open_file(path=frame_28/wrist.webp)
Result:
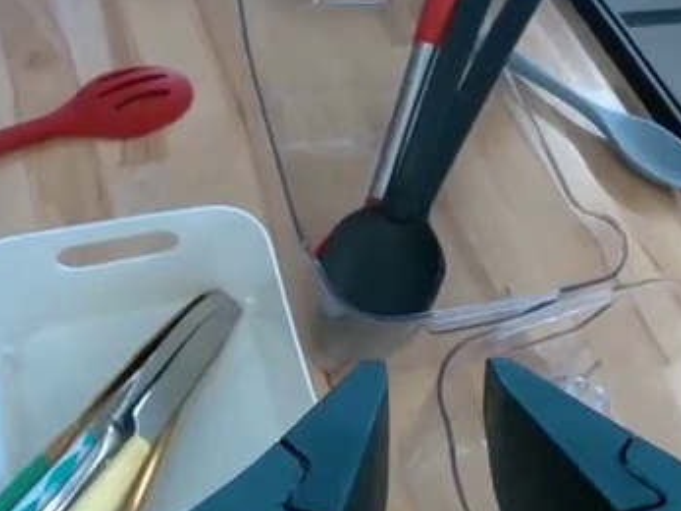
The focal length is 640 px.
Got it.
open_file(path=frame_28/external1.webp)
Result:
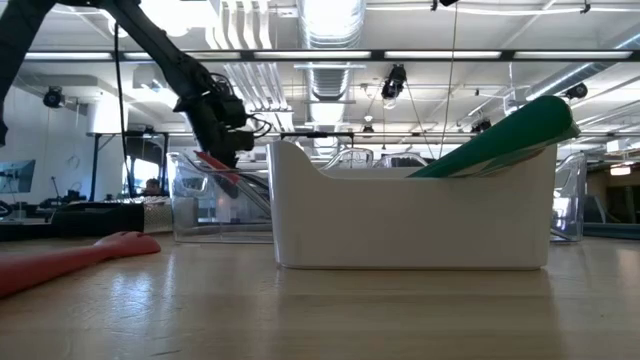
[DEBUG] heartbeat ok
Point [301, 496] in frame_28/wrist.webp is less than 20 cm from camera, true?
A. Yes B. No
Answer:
A.
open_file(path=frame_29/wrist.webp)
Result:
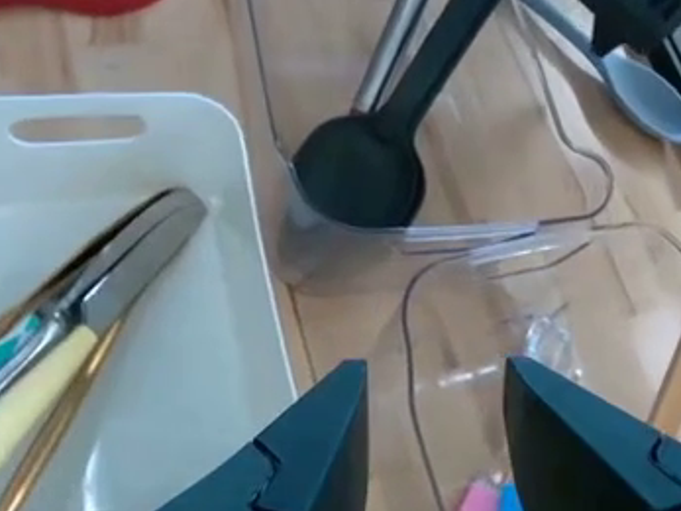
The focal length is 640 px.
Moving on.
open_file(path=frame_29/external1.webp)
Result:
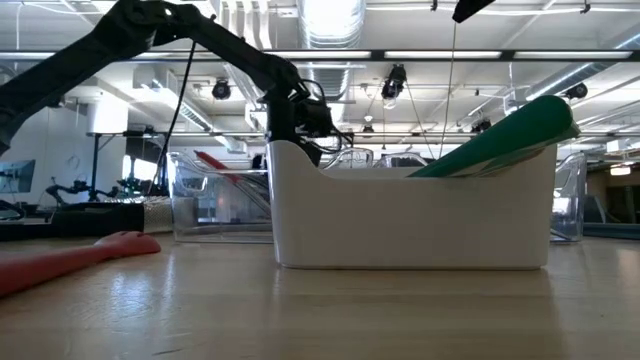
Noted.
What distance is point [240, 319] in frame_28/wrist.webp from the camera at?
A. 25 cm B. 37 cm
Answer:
B.
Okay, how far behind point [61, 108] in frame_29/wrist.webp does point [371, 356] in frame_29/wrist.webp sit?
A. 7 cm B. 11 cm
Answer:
A.
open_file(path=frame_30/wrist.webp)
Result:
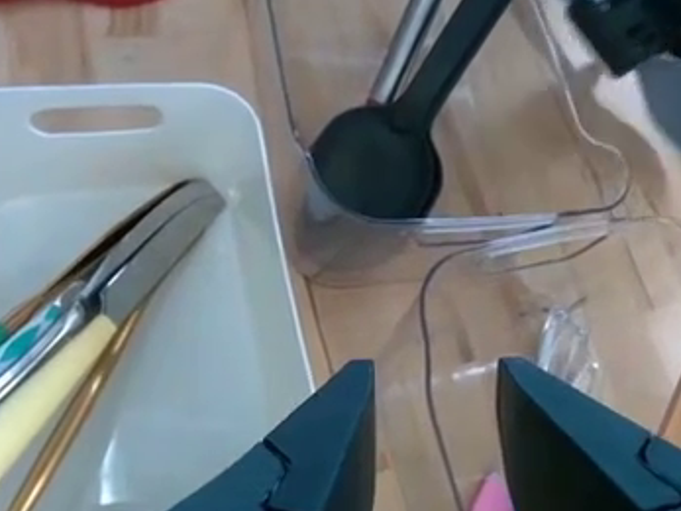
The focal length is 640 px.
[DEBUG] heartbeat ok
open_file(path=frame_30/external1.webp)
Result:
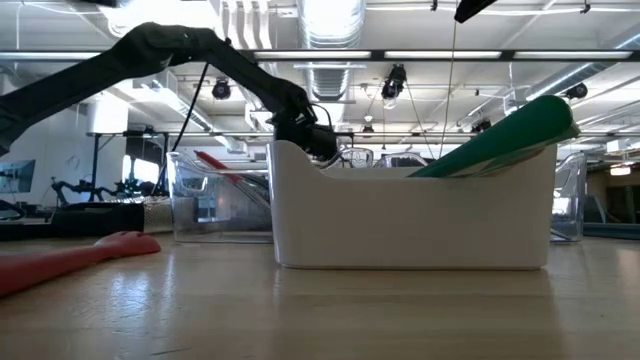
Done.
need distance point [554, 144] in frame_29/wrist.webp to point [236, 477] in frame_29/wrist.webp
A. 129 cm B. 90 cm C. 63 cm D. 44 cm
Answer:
D.
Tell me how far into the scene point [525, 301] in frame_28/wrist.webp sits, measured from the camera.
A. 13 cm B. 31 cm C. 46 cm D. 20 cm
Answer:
B.
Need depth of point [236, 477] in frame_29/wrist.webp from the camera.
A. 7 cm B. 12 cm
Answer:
A.
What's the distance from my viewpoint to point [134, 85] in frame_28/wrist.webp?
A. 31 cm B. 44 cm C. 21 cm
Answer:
B.
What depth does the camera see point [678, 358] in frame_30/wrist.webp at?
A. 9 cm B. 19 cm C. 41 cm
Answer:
C.
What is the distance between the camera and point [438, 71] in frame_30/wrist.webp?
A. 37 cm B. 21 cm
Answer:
A.
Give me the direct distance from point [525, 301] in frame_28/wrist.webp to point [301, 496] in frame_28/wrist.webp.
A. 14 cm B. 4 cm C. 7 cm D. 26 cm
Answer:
D.
